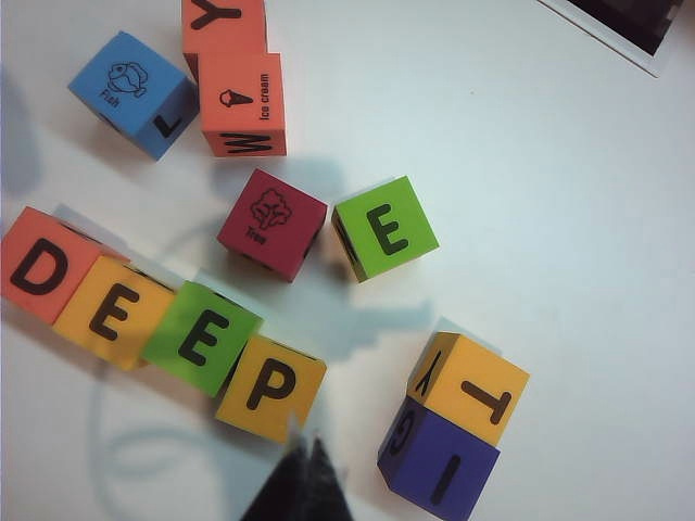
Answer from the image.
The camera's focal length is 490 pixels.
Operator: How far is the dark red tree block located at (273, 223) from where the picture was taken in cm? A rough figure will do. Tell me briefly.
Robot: Roughly 30 cm.
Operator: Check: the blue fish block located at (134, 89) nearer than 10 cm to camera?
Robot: nope
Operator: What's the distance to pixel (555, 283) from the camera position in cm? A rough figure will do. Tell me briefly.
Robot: It's about 37 cm away.
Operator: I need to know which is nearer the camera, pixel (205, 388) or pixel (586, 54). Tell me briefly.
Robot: Pixel (205, 388), I think.
